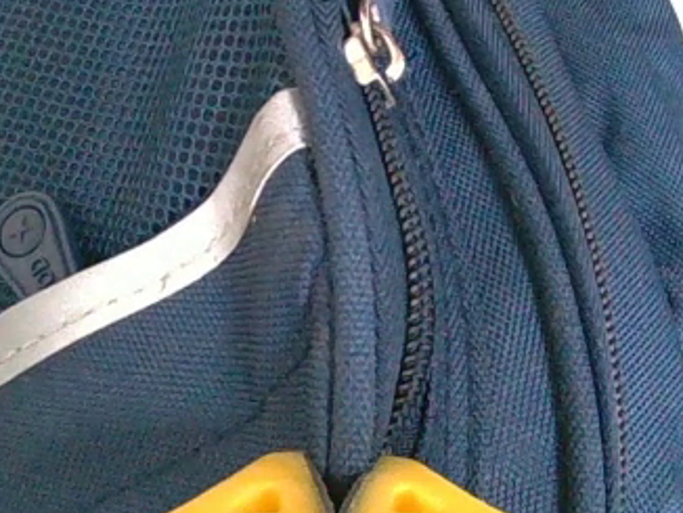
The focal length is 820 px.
Prompt: From the camera, how far is point (x=19, y=195)? Round it.
Response: 13 cm.

Prompt: Is it more than 6 cm from the camera to the closed zipper at pixel (x=417, y=290)? Write 1 for yes and 0 for no.
Response: 1

Prompt: What distance is there between the closed zipper at pixel (x=417, y=290) and point (x=294, y=363)? Round it.
Response: 2 cm.

Prompt: Guess how far point (x=294, y=363) is from the lens. Round it.
Response: 11 cm.

Prompt: How much distance separates the camera from point (x=229, y=72)? Round it.
Response: 12 cm.

Prompt: So how far away from us is point (x=160, y=124) in this picture? Round it.
Response: 12 cm.

